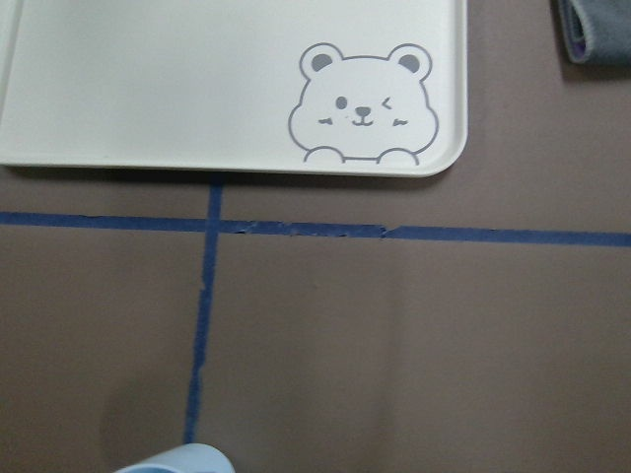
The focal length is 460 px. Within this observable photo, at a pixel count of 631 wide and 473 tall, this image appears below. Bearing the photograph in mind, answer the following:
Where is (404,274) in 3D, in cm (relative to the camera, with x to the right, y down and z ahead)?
(6.3, 2.8, 32.8)

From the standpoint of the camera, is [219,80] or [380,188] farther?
[219,80]

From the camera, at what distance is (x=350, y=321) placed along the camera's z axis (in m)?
0.33

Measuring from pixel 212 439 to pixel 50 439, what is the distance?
116 mm

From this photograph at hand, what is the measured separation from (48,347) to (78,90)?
0.665 ft

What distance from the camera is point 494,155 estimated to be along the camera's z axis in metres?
0.34

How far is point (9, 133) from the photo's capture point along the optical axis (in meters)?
0.36

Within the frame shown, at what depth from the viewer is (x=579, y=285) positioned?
0.32 meters

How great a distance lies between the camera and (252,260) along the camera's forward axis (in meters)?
0.34

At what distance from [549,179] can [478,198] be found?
0.177 ft

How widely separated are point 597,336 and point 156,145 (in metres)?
0.35

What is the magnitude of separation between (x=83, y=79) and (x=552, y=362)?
41.5 centimetres

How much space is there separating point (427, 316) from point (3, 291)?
1.034 ft

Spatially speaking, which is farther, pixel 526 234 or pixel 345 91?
pixel 345 91

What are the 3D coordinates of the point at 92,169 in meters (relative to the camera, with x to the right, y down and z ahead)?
(-0.175, -0.051, 0.355)

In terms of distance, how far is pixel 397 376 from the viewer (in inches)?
12.46

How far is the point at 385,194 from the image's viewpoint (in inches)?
13.36

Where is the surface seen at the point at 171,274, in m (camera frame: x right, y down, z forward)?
(-0.108, 0.029, 0.338)

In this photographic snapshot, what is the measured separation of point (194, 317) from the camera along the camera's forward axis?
33.1 cm

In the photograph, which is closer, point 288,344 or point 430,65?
point 288,344

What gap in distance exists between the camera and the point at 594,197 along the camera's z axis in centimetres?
33.1
